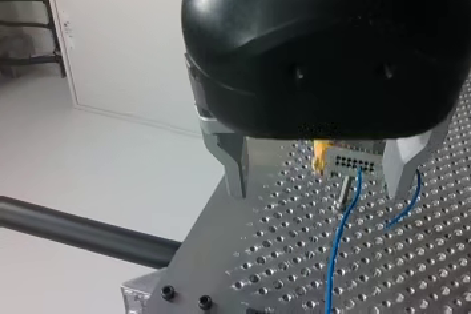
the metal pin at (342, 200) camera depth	418 mm.
